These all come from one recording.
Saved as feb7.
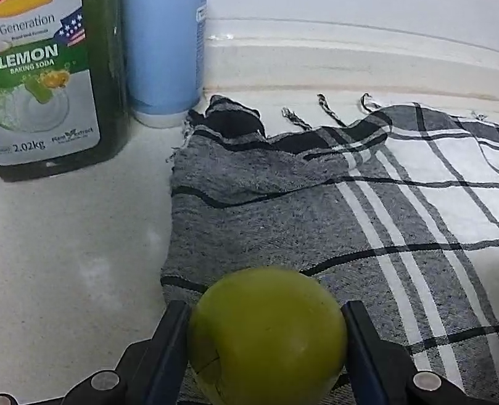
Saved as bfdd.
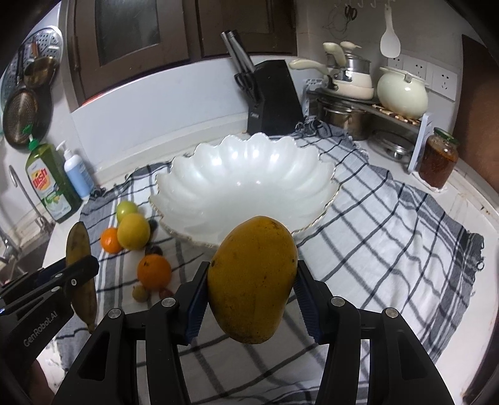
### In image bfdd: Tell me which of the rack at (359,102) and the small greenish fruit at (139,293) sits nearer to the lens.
The small greenish fruit

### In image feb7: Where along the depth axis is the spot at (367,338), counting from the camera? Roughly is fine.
9 centimetres

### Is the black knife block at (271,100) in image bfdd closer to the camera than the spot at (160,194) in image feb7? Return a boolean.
False

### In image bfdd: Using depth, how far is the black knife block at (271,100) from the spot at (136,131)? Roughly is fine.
38 centimetres

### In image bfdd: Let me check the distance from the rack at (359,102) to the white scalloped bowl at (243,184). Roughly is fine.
41 centimetres

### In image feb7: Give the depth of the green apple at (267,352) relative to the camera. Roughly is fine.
9 centimetres

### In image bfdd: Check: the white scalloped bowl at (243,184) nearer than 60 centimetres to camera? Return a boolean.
True

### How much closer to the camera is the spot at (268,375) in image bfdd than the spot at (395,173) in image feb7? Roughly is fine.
12 centimetres

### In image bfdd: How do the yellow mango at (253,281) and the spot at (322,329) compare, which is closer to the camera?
The spot at (322,329)

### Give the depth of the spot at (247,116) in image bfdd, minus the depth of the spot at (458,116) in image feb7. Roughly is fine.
23 centimetres

